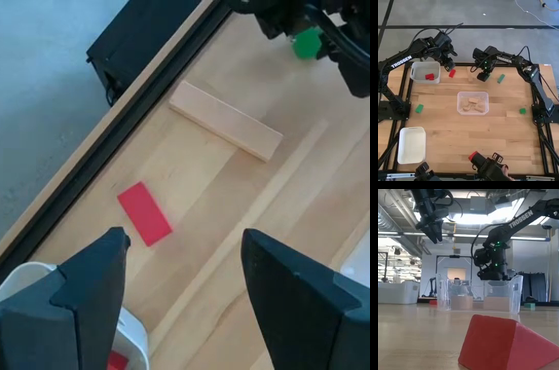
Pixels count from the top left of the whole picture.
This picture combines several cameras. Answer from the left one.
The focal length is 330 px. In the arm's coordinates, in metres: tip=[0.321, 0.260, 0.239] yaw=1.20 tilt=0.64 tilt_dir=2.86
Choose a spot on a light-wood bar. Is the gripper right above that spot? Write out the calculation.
Light-wood bar: pixel (226, 121)
Spot straight below the gripper: (181, 274)
Offset right in the picture ≈ 0.050 m
Offset up in the picture ≈ 0.153 m
Picture right, in the arm's axes = (cos(yaw), sin(yaw)) = (cos(1.20), sin(1.20)) = (0.362, 0.932)
Picture up, in the arm's axes = (-sin(yaw), cos(yaw)) = (-0.932, 0.362)
Move = offset right × picture right + offset up × picture up = 0.050 × (0.362, 0.932) + 0.153 × (-0.932, 0.362) = (-0.124, 0.102) m
Goal = tip + move = (0.321, 0.260) + (-0.124, 0.102) = (0.197, 0.362) m
Length of the move = √((-0.124)² + 0.102²) = 0.161 m
Lined up (within 0.02 m)? 0.161 ≥ 0.02, so no
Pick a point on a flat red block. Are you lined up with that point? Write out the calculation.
Flat red block: pixel (145, 214)
Spot straight below the gripper: (181, 274)
Offset right in the picture ≈ -0.035 m
Offset up in the picture ≈ 0.058 m
Picture right, in the arm's axes = (cos(yaw), sin(yaw)) = (cos(1.20), sin(1.20)) = (0.362, 0.932)
Picture up, in the arm's axes = (-sin(yaw), cos(yaw)) = (-0.932, 0.362)
Move = offset right × picture right + offset up × picture up = -0.035 × (0.362, 0.932) + 0.058 × (-0.932, 0.362) = (-0.067, -0.012) m
Goal = tip + move = (0.321, 0.260) + (-0.067, -0.012) = (0.254, 0.248) m
Length of the move = √((-0.067)² + (-0.012)²) = 0.068 m
Lined up (within 0.02 m)? 0.068 ≥ 0.02, so no
